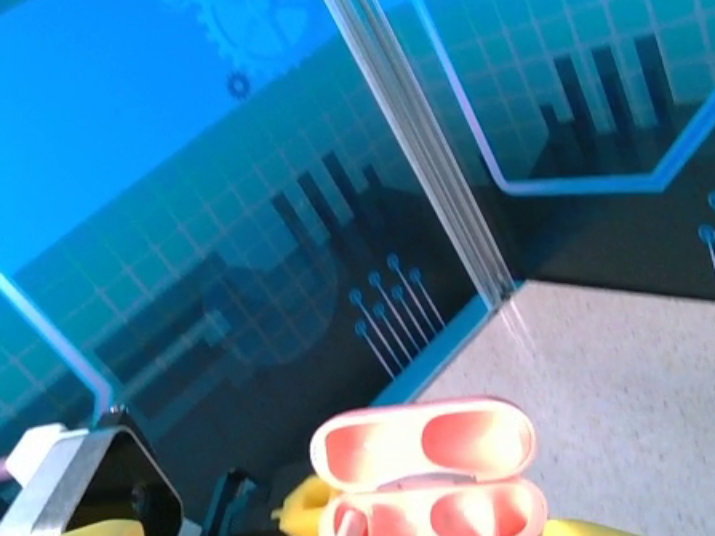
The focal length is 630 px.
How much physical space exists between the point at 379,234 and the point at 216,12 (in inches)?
12.98

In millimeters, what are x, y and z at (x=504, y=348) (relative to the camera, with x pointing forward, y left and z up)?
(794, -185, -102)

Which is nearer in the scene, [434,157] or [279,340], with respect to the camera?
[279,340]

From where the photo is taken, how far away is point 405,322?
0.876m

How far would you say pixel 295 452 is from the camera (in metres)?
0.791

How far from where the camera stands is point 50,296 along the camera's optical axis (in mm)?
622

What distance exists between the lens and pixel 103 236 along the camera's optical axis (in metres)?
0.647

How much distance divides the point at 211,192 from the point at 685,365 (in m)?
0.530

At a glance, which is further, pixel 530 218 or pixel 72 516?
pixel 530 218

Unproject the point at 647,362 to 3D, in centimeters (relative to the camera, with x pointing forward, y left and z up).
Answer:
(65.8, -30.2, -9.9)

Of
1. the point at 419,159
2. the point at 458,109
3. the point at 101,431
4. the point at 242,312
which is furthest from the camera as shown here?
the point at 419,159

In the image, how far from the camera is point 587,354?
0.710 metres

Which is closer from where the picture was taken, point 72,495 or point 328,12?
point 72,495

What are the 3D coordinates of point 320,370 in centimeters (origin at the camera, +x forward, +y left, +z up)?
(80.5, 4.8, -13.3)

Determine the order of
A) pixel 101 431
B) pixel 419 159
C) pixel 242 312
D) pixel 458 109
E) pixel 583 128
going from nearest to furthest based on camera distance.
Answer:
pixel 101 431 → pixel 583 128 → pixel 242 312 → pixel 458 109 → pixel 419 159

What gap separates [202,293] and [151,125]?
190 millimetres

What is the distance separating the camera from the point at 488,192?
851 mm

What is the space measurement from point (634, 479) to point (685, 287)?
256mm

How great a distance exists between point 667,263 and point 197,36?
0.570 m

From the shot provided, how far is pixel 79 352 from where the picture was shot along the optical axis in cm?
64.0

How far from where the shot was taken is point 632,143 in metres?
0.644

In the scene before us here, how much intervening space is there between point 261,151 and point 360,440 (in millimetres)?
608

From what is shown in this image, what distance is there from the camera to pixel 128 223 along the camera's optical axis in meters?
0.661
